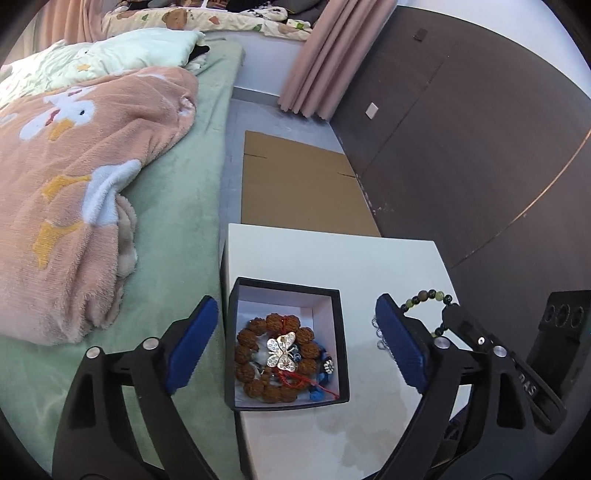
Q: From the camera, how far is the worktop at (369, 259)? Roughly is fine.
A: 35 cm
Q: Say how much deeper the spot at pixel (218, 65) sits than the spot at pixel (180, 172). Roughly is fine.
A: 33 cm
Q: Which one is farther, camera-wise: the open black box at (341, 332) or the spot at pixel (336, 222)?
A: the spot at pixel (336, 222)
